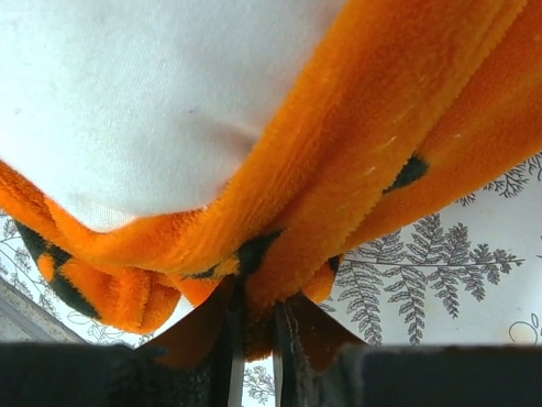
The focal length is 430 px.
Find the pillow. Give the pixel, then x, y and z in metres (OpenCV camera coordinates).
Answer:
(126,62), at (-0.033, -0.032, 0.097)

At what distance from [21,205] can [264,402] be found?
0.470ft

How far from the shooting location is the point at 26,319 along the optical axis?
0.28 meters

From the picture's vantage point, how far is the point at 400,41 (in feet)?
0.28

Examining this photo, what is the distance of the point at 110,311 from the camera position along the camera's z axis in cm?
15.6

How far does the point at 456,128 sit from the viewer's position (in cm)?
10.5

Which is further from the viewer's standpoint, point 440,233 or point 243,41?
point 440,233

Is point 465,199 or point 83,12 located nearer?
point 83,12

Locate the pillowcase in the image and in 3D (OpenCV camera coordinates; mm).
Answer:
(401, 106), at (27, -20, 92)

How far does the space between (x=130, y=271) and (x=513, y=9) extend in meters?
0.13

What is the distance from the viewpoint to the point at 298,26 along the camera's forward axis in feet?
0.29

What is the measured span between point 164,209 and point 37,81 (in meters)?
0.04

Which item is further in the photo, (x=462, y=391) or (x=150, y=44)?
(x=150, y=44)

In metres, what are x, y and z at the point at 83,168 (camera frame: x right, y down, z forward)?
(-0.048, -0.009, 0.108)

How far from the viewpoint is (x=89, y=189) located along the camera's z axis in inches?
4.40

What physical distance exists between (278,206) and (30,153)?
0.211ft

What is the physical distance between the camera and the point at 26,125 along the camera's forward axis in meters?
0.10

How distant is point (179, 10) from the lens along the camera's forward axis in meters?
0.09

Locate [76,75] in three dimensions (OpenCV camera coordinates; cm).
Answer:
(-4.5, -2.9, 9.9)
